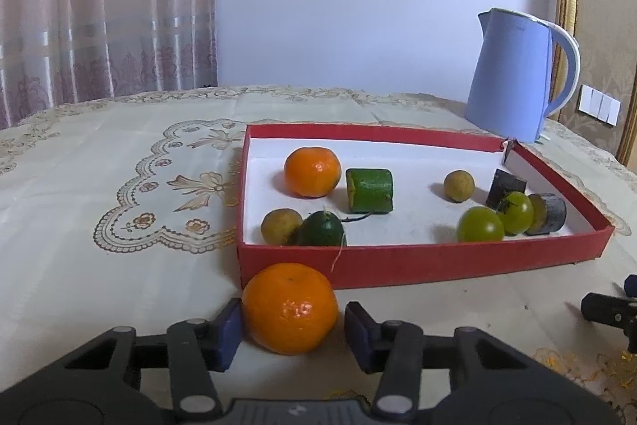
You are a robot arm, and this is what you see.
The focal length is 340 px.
**Should a gripper that must stay clear of the large orange at pixel [289, 301] avoid moving left from the green fruit at pixel [480, 224], as seen by the camera?**
yes

**Turning the photo upside down by flipping it top to bottom, on which side would the green fruit at pixel [480, 224] appear, right or left?**
right

**If the image were cropped to keep only x >= width / 2, would the part of the red tray at pixel [430, 155] be cut out?**
no

**Flicking between left and right images of a stereo camera here, which would appear to jump more: the smaller orange at pixel [312, 171] or the large orange at pixel [289, 301]?**
the large orange

**If this photo were rotated 180 degrees, would the red tray at pixel [430, 155] end up right of centre?**
no

